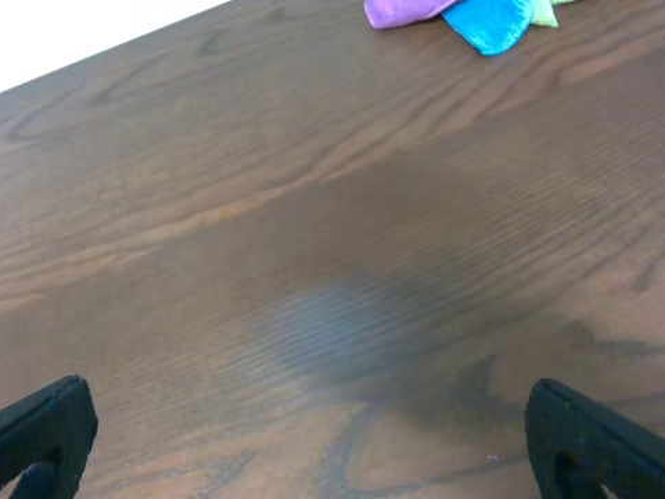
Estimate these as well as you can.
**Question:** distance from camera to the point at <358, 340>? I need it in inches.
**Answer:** 11.7

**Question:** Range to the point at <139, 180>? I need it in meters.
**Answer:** 0.414

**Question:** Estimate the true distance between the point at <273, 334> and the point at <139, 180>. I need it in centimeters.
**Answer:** 21.6

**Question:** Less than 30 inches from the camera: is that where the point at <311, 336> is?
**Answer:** Yes.

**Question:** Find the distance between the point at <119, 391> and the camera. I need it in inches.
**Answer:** 11.9

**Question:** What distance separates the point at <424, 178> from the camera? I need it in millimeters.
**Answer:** 364

